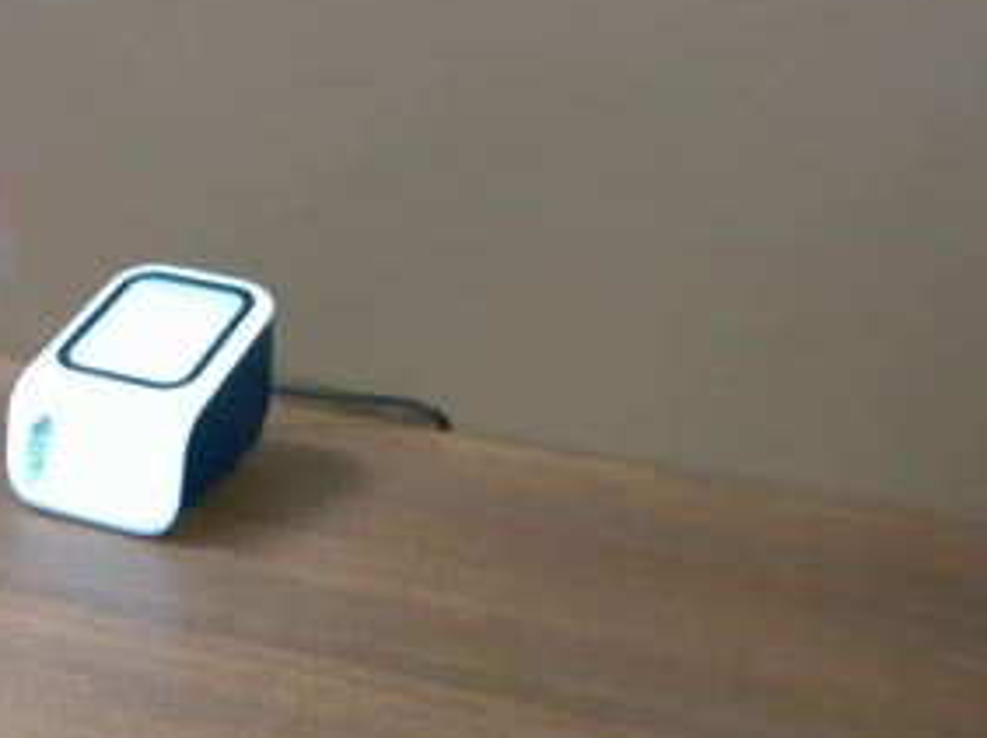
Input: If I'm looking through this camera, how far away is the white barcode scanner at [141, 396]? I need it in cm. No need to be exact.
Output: 49 cm.
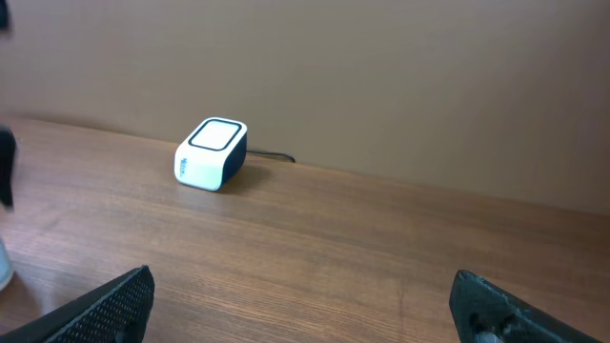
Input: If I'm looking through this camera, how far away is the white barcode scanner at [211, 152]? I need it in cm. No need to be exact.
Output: 50 cm.
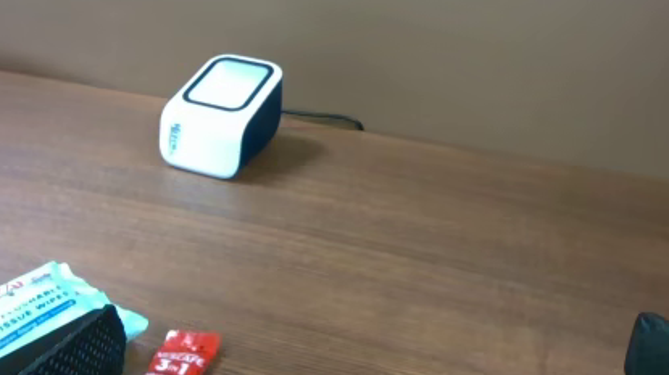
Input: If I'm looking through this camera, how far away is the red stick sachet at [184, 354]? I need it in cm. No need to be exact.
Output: 30 cm.
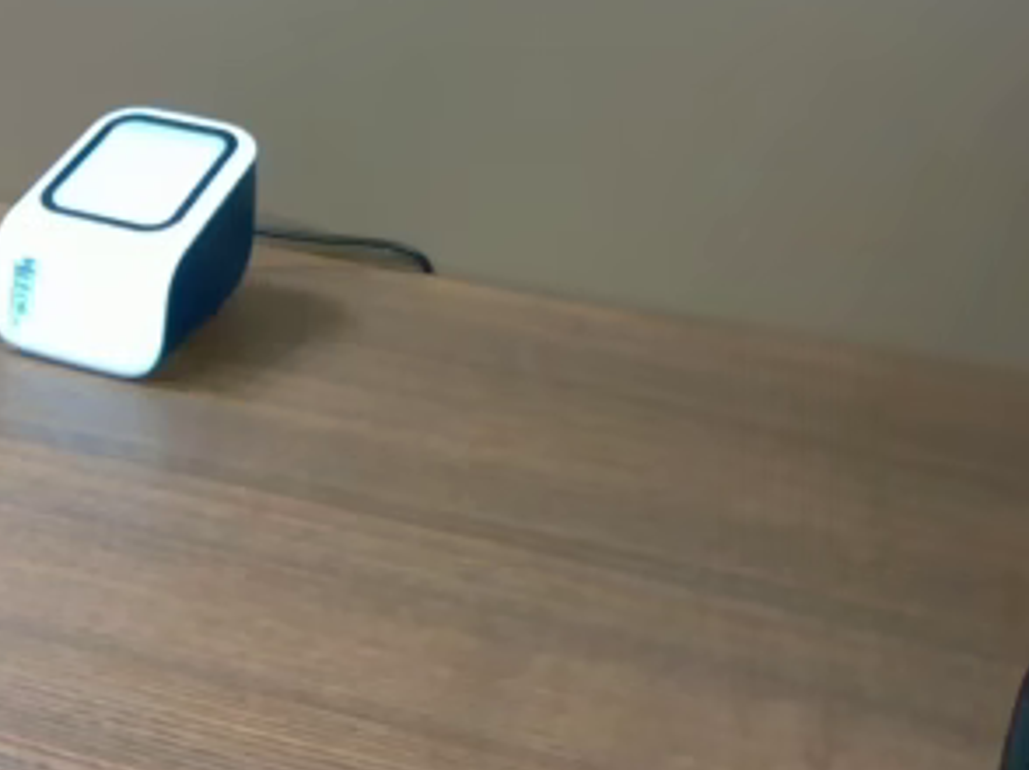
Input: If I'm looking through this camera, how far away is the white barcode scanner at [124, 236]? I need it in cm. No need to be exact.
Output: 50 cm.
